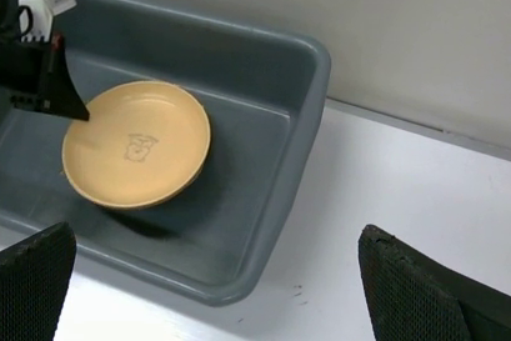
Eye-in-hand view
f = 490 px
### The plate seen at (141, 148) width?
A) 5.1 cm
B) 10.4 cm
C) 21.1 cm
C

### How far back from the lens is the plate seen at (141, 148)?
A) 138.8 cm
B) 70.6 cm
B

